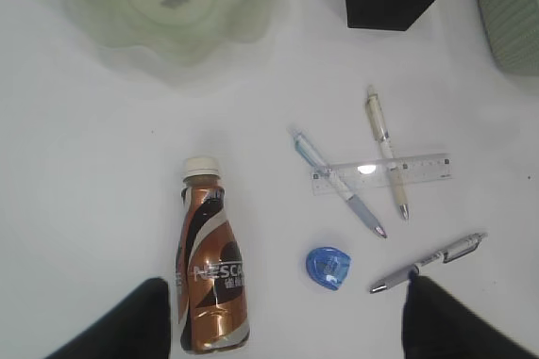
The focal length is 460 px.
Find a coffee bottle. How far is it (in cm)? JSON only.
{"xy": [210, 261], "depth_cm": 37.8}
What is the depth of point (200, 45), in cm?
46.4
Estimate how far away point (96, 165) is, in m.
0.424
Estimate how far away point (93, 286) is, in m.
0.405
